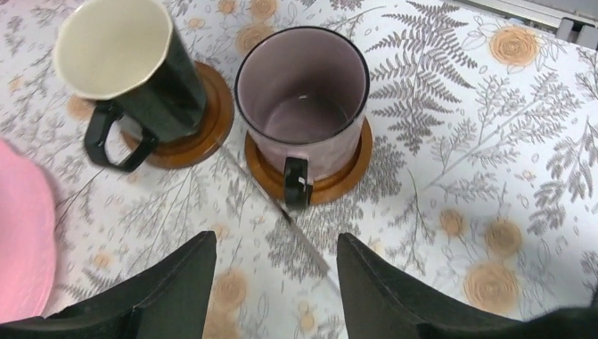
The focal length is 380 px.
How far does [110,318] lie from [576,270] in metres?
0.334

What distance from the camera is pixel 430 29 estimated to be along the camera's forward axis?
36.9 cm

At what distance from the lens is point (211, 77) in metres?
0.363

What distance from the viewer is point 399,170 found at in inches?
12.88

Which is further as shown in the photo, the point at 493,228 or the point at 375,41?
the point at 375,41

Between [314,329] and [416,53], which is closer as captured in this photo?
[314,329]

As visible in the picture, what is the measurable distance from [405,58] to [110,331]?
13.90 inches

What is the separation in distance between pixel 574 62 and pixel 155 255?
40.1 cm

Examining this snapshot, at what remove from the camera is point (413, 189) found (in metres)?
0.321

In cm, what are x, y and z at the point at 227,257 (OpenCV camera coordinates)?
(-6.0, 7.4, 31.5)

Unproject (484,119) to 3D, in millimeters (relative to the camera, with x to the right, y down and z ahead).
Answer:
(158, -42, 335)

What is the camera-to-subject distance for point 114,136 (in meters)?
0.363

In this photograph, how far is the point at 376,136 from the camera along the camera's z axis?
33.9cm

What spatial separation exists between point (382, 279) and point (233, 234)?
0.241 m

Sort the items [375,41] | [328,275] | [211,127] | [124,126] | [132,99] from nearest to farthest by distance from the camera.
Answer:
[132,99]
[124,126]
[328,275]
[211,127]
[375,41]

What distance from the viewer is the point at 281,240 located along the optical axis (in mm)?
316

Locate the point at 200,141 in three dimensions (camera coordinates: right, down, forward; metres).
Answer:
(-0.088, -0.025, 0.339)

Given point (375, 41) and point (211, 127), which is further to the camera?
point (375, 41)

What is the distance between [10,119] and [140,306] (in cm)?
41.4

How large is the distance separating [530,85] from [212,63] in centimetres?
29.0

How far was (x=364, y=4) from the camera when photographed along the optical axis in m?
0.386

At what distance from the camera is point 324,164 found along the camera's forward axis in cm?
28.4

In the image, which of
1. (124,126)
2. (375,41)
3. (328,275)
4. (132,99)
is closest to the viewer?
(132,99)
